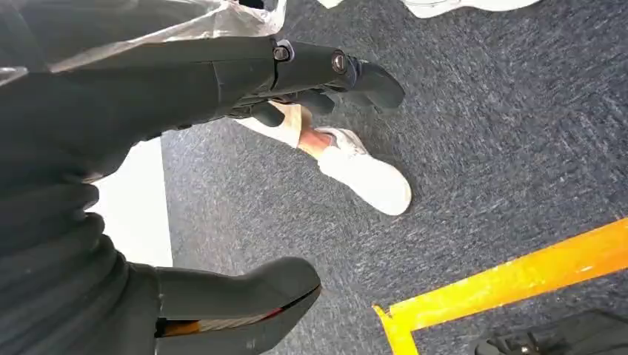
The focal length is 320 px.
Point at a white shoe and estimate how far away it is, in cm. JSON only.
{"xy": [372, 177], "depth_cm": 67.9}
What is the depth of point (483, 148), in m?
0.584
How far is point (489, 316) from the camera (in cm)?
55.2
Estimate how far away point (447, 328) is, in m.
0.601
